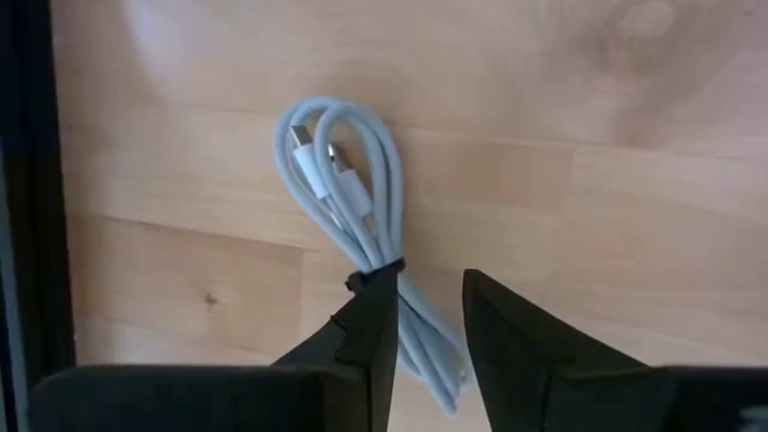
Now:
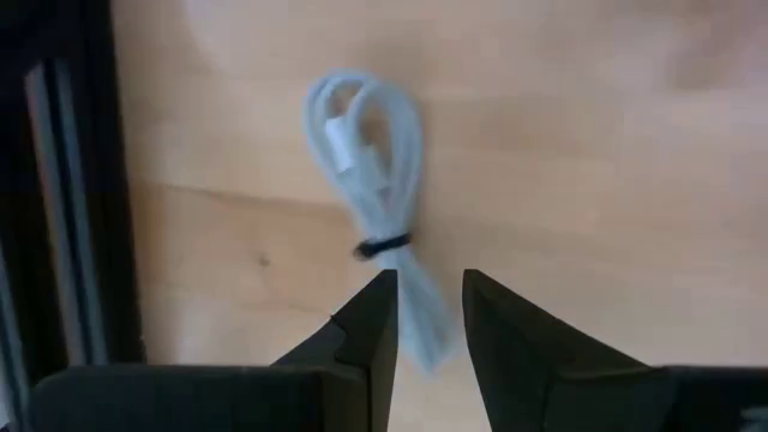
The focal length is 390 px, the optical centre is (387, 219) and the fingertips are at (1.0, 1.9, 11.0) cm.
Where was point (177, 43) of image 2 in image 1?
[125, 68]
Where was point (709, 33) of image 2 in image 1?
[650, 90]
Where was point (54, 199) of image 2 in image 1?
out of view
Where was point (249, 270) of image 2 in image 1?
[194, 308]
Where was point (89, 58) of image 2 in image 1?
[23, 78]
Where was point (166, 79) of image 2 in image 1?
[112, 105]
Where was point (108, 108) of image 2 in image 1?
[45, 132]
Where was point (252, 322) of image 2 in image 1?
[197, 362]
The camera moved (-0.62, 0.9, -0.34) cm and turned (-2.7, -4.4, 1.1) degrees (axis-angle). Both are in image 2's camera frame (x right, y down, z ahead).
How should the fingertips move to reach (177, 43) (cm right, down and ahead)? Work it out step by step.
Match in image 1: (125, 68)
Lens distortion: small
Corrected for the turn = (125, 68) rotated by (2.7, 4.4, -1.1) degrees = (159, 59)
Shift in x = 159 - 177 = -18 px
Pixels from centre = 159 - 387 = -228 px
Depth = (focal length * move right - pixels from centre * move ahead) / shift = (390 * (-0.62) - (-228) * (-0.34)) / (-18) = (-241.8 - 77.52) / (-18) = -319.32 / (-18) = 17.7 cm
Right of the camera ~ -9.6 cm
Down from the camera ~ -8.2 cm
Offset = (right, down, depth) - fingertips = (-9.6, -8.2, 17.7) - (1.0, 1.9, 11.0) = (-10.6, -10.1, 6.7) cm
Would closing now pinch that exact spot? no
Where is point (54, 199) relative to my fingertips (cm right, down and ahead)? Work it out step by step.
Match in image 1: out of view, so can't triangulate
Depth by eye ~ 19.1 cm
Right of the camera ~ -16.6 cm
Down from the camera ~ -1.0 cm
Offset = (right, down, depth) - fingertips = (-16.6, -1.0, 19.1) - (1.0, 1.9, 11.0) = (-17.6, -2.9, 8.1) cm
Would closing now pinch that exact spot? no
